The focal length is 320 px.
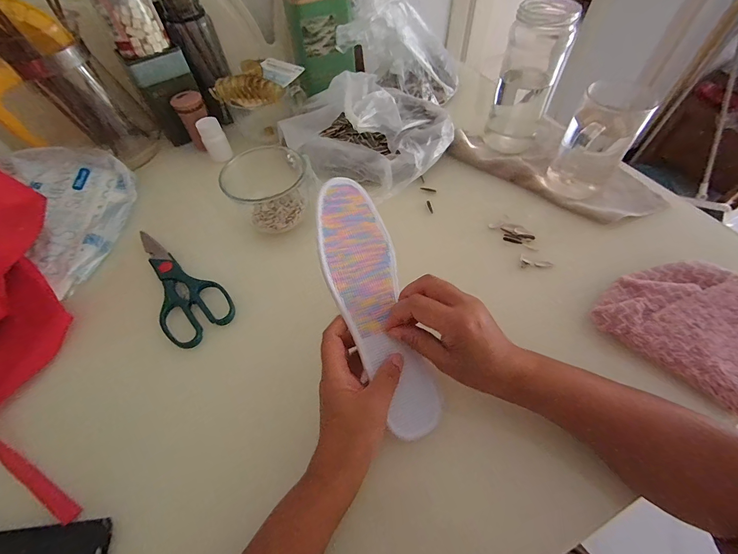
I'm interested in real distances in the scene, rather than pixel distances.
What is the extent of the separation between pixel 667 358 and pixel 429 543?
28.7 cm

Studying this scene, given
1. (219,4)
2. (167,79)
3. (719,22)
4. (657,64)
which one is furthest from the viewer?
(657,64)

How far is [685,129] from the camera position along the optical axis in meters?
1.41

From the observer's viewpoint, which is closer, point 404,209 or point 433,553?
point 433,553

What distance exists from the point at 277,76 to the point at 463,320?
51.9 cm

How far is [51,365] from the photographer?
354 millimetres

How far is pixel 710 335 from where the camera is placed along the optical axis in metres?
0.31

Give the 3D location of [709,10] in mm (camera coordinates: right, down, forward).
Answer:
(1225, -958, 1156)

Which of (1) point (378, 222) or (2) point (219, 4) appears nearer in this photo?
(1) point (378, 222)

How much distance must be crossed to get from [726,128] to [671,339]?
64.54 inches

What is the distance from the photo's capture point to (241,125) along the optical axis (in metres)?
0.56

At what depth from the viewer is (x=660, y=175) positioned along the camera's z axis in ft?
5.10

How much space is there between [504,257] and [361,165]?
0.25m

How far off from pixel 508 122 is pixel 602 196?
0.576 feet

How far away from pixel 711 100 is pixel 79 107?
204.0cm

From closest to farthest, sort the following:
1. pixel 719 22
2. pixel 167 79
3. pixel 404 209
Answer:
pixel 404 209, pixel 167 79, pixel 719 22

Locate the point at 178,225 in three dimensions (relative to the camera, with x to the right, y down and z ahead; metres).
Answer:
(-0.303, -0.081, 0.510)

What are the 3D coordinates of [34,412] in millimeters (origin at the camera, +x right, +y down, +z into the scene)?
(-330, 134, 317)

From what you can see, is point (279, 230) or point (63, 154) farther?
point (63, 154)

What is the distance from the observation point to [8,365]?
1.143ft

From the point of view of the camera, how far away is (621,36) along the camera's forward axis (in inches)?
58.37

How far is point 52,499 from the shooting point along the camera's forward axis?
0.920 feet

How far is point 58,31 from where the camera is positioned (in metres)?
0.43
